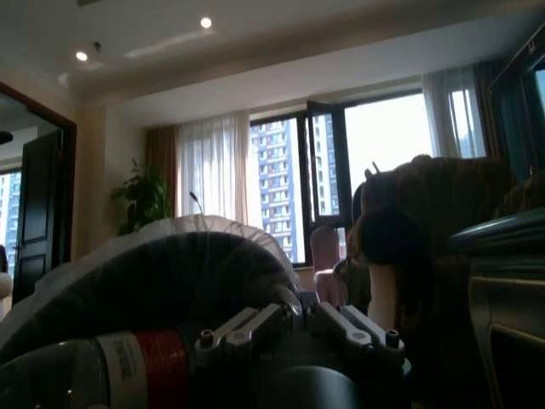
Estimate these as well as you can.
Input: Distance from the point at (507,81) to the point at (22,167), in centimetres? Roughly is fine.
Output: 592 centimetres
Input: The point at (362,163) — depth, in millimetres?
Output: 3933 millimetres
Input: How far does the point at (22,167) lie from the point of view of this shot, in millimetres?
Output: 3615 millimetres
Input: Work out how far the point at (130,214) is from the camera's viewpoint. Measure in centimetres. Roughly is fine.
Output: 343 centimetres
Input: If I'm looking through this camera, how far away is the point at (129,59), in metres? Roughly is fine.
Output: 3.20 metres
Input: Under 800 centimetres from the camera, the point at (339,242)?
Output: yes
